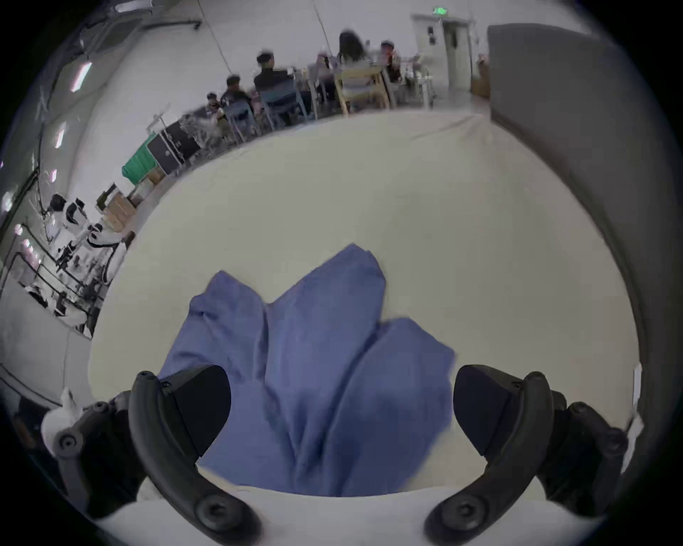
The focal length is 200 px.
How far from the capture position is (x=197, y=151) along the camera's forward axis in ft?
12.47

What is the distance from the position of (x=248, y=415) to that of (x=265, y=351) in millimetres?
94

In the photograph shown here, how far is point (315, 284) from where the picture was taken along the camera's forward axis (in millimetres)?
286

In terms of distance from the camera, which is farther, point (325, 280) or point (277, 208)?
point (277, 208)

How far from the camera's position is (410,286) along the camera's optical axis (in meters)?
0.27

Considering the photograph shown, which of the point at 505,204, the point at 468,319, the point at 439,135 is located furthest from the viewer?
the point at 439,135

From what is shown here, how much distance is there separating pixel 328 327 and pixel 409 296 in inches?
4.47

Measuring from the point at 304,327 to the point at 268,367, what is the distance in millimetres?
74

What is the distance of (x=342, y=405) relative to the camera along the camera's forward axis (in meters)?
0.19

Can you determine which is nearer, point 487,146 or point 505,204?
point 505,204

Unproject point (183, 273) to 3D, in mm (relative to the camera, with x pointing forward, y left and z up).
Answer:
(417, 402, -1)

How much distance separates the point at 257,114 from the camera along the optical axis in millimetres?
2405

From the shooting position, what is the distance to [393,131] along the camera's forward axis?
57.3 cm

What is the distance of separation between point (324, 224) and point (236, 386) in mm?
313

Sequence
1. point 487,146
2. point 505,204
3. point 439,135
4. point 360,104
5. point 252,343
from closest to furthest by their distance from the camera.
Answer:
1. point 252,343
2. point 505,204
3. point 487,146
4. point 439,135
5. point 360,104

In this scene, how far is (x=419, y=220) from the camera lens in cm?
32.8

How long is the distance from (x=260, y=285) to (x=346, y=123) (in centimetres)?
79.4

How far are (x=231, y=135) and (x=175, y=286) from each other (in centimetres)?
410.0

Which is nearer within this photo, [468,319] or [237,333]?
[468,319]

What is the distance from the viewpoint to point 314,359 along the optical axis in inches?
8.92

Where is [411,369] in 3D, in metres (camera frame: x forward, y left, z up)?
(0.201, -0.078, -0.107)

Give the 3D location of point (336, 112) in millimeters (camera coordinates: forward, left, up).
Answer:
(2631, 81, 2629)

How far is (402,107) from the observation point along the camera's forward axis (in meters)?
2.28
